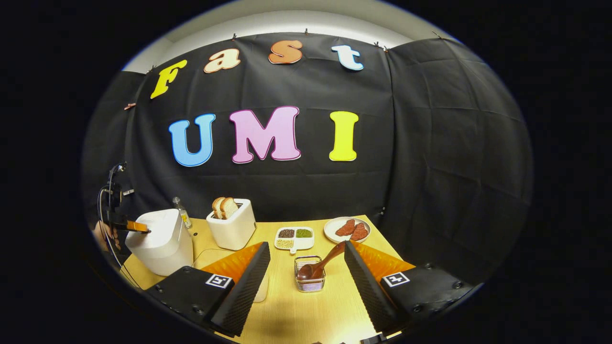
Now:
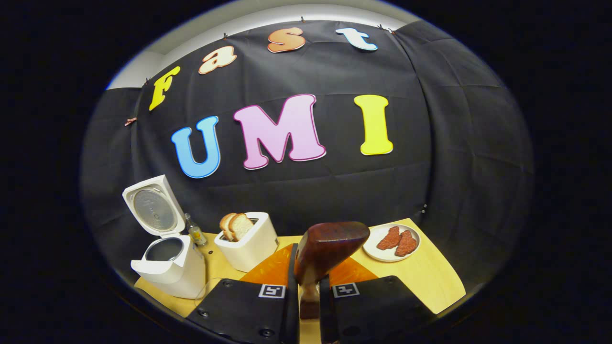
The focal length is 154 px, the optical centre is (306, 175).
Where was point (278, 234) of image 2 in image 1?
[256, 219]
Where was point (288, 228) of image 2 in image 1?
[264, 215]
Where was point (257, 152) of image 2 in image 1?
[245, 150]
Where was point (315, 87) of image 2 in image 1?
[301, 101]
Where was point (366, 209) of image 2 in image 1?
[329, 204]
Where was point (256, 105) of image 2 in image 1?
[249, 110]
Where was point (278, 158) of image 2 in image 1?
[262, 156]
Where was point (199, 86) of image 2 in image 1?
[201, 84]
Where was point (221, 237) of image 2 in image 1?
[212, 216]
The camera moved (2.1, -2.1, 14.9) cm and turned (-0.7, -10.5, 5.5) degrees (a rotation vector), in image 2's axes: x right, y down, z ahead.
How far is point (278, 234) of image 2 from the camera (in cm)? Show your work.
In image 1: (256, 219)
Lens distortion: too large to triangulate
Estimated depth ≈ 71.6 cm
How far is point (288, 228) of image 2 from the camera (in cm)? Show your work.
In image 1: (264, 215)
Lens distortion: too large to triangulate
Estimated depth ≈ 70.6 cm
